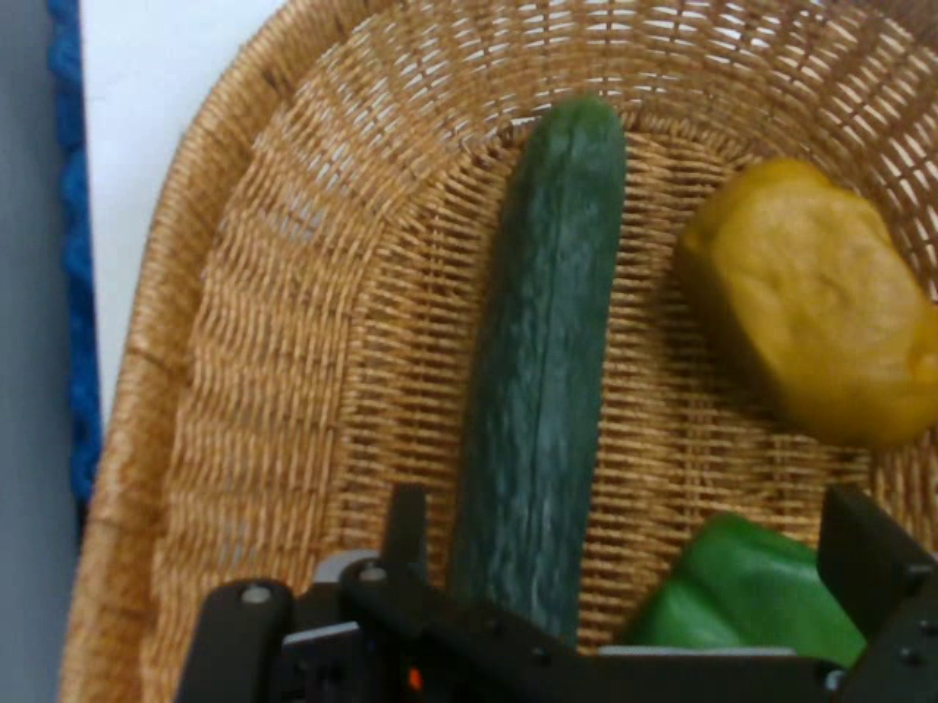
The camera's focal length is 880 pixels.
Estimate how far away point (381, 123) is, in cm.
31.3
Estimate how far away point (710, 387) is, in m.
0.294
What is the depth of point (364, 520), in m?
0.293
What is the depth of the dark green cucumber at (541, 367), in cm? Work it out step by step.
Actual size ≈ 3.7 cm
Endpoints: (475, 361), (602, 374)
Size in the image = √((602 - 475)² + (374 - 361)²) = 128 px
Depth = focal length · actual size / size in the image = 880 · 3.7 / 128 = 25.4 cm
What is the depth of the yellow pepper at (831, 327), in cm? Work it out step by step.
Actual size ≈ 9.0 cm
Endpoints: (728, 183), (912, 440)
Size in the image = √((912 - 728)² + (440 - 183)²) = 316 px
Depth = focal length · actual size / size in the image = 880 · 9.0 / 316 = 25.1 cm
